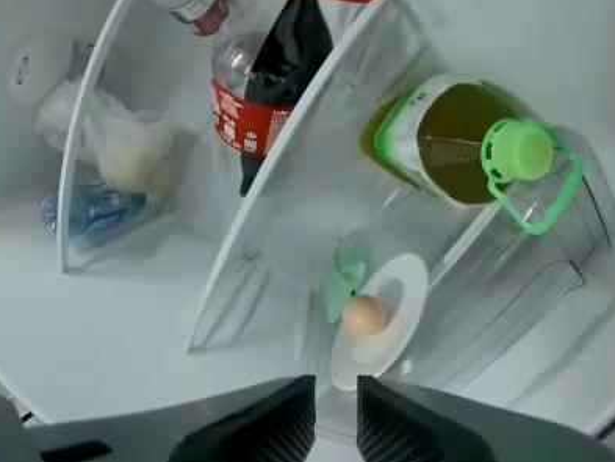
How wide is the egg from the gripper's point of view? Measure in cm. Number only. 4.5
Quick one: depth of the egg? Measure in cm. Number only. 21.5
What distance is the plate from the camera at? Measure in cm. Number only. 22.0
